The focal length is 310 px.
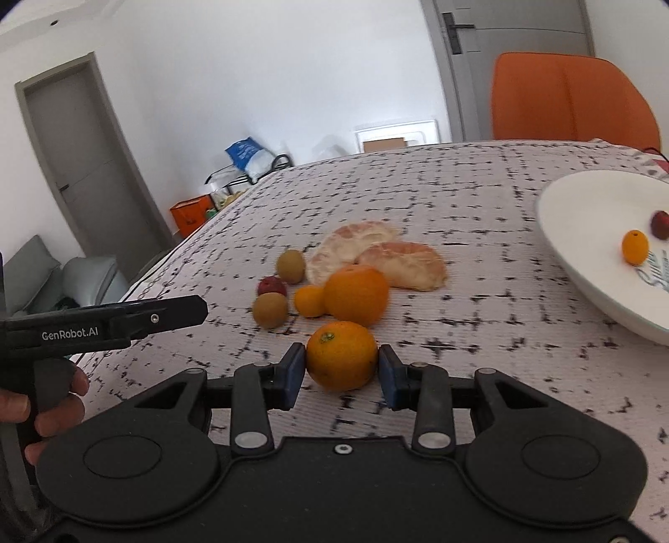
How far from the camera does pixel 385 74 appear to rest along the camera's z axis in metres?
1.411

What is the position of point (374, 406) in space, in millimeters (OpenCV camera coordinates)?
(16, 68, 153)

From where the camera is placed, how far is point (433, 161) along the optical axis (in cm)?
40.6

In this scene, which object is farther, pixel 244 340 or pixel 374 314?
pixel 244 340

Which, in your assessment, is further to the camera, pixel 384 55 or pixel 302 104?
pixel 302 104

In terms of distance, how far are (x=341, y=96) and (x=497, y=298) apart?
1.731 metres

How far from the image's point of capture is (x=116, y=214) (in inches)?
80.70

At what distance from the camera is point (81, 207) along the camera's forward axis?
174.6 centimetres

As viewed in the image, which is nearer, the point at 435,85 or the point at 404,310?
the point at 404,310

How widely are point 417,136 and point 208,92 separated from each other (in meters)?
1.442

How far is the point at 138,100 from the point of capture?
190.2 centimetres

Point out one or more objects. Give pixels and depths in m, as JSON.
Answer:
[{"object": "orange", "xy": [341, 361], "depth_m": 0.127}]

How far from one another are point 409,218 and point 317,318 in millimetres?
138

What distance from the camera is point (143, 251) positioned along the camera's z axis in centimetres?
234.6

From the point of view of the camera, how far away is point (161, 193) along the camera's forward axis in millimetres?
2411

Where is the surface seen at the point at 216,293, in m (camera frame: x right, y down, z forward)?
(-0.123, 0.017, 0.285)

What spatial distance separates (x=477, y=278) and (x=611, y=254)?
0.116 m

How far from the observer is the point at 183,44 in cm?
152.5
